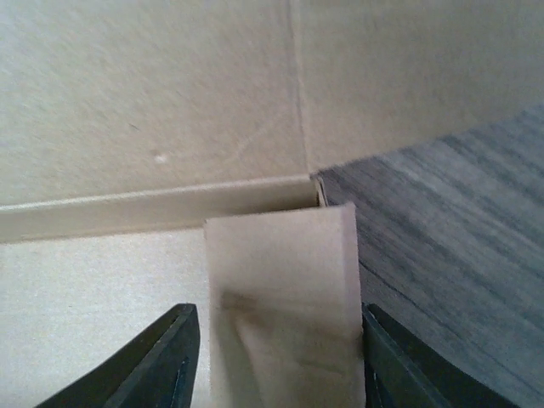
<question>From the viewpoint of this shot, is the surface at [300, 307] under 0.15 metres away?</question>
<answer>yes</answer>
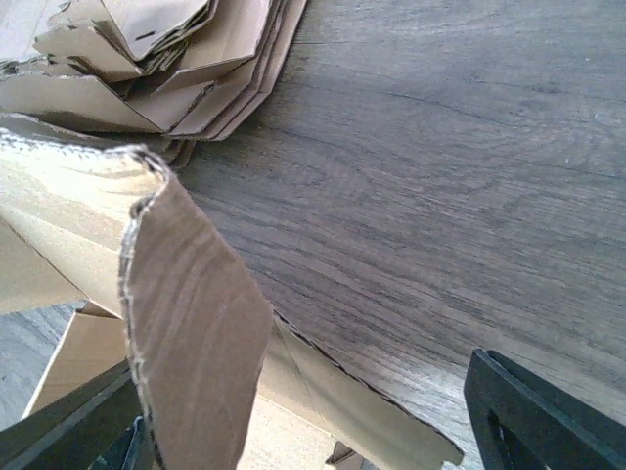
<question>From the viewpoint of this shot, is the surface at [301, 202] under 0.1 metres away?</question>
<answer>no</answer>
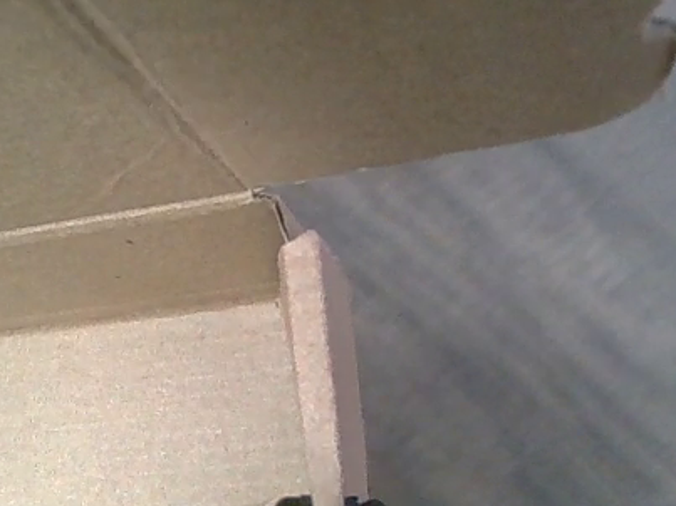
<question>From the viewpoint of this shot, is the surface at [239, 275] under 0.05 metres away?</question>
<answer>no</answer>
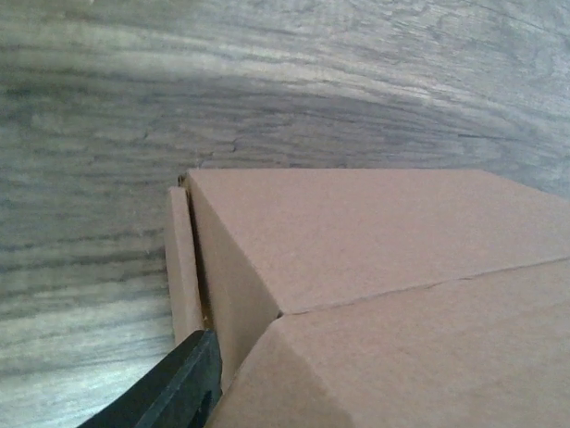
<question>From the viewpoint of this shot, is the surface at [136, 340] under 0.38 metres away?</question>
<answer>yes</answer>
